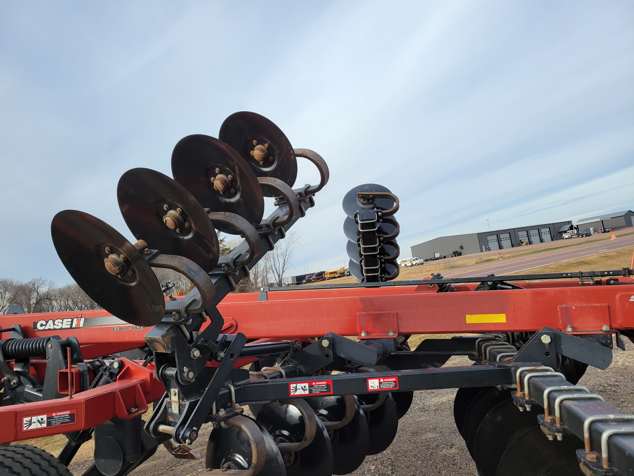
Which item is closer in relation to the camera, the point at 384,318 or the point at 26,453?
the point at 26,453

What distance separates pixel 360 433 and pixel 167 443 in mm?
2087

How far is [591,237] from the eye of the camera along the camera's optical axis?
56.0 m

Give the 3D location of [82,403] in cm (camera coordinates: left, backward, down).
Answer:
(142, -273, 99)

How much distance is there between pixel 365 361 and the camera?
320cm

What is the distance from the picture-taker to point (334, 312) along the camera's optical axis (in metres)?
3.49

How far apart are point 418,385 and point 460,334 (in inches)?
118

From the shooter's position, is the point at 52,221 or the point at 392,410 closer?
the point at 52,221

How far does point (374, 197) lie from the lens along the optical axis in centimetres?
608

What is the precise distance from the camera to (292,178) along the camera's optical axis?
3.33 meters

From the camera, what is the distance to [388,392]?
4.85 meters

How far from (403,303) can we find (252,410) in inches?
79.5

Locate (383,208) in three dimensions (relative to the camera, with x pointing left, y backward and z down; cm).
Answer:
(-89, -613, -40)

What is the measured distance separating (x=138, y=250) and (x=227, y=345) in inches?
37.1

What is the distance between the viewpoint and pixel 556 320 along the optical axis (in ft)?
10.5

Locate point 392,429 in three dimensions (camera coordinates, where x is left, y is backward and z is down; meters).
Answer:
(-0.81, -4.92, 2.07)

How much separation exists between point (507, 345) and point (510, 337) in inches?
33.0

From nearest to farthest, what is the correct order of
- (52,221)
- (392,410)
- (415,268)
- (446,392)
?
1. (52,221)
2. (392,410)
3. (446,392)
4. (415,268)

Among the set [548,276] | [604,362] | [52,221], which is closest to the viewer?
[52,221]

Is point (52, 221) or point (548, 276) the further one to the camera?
point (548, 276)

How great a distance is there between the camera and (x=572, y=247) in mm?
39875

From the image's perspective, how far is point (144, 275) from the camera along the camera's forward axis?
229 centimetres

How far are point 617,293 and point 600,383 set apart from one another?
472 cm
